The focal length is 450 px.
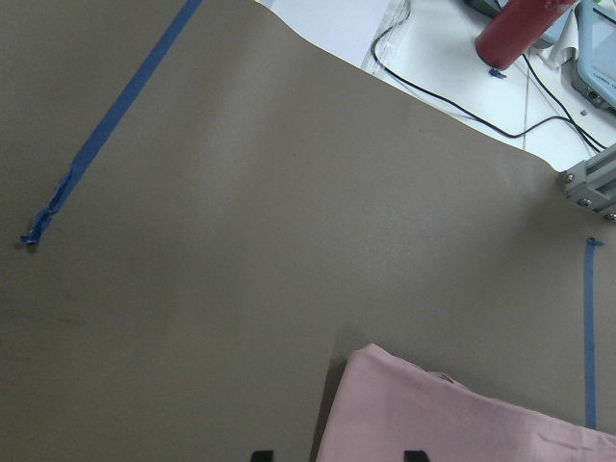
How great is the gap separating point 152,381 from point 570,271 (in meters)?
0.34

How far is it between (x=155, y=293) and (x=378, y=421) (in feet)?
0.51

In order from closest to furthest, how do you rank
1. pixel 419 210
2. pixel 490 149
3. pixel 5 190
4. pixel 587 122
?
1. pixel 5 190
2. pixel 419 210
3. pixel 490 149
4. pixel 587 122

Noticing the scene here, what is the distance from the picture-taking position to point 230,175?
31.1 cm

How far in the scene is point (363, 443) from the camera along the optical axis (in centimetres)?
26.8

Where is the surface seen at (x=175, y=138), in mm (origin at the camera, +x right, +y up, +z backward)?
(-91, 66, -308)

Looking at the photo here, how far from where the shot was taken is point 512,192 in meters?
0.40

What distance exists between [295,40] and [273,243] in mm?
190

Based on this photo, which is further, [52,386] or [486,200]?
[486,200]

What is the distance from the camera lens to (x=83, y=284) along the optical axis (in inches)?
9.92

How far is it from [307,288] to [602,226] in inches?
12.10

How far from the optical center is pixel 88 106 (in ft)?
0.97

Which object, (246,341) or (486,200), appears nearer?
(246,341)

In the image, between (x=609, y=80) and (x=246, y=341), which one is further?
(x=609, y=80)

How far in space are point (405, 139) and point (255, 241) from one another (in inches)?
6.62

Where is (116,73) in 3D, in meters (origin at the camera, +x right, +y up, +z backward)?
(-0.134, 0.112, -0.313)

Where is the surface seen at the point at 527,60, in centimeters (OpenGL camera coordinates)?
(33.5, 26.5, -68.2)

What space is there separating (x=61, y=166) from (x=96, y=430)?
0.511 ft

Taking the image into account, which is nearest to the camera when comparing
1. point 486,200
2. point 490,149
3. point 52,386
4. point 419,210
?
point 52,386

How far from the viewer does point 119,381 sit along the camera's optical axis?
239mm

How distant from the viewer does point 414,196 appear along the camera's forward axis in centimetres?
36.0

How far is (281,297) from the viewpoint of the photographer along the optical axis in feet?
0.95

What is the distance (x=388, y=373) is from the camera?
0.29m
